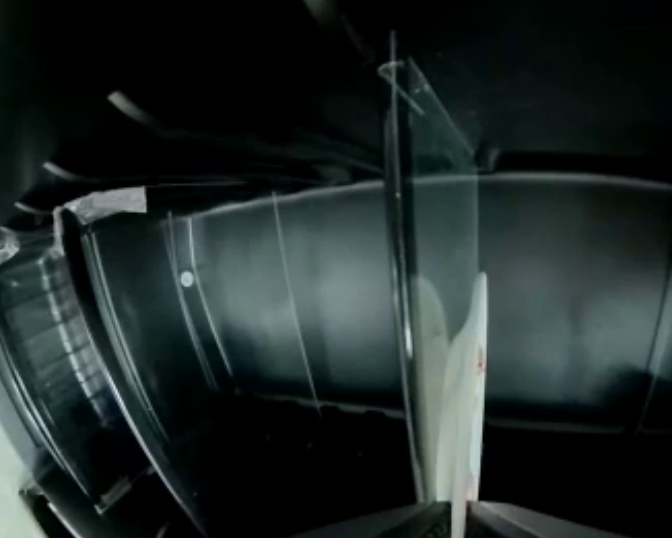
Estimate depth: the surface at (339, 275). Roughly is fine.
~37 cm.

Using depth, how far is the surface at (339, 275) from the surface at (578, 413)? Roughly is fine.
~32 cm.

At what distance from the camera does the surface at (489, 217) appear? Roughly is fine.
~28 cm.

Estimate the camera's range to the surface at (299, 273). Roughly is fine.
~39 cm.

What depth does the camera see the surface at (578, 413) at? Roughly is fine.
~25 cm.

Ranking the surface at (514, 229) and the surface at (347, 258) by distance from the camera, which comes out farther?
The surface at (347, 258).

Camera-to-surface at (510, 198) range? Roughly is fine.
~27 cm.

